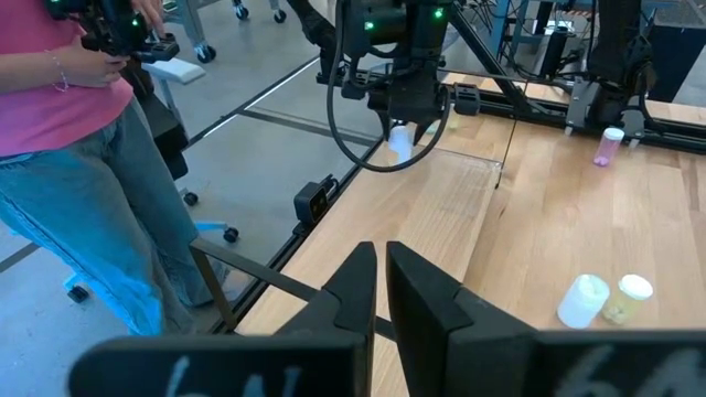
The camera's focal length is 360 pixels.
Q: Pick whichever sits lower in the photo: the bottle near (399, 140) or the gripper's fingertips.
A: The gripper's fingertips
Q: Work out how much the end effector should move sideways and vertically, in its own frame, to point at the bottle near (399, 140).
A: 6.1 cm right, 5.3 cm down
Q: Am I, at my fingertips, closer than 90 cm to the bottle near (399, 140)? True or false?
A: True
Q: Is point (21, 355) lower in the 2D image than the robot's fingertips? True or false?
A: True
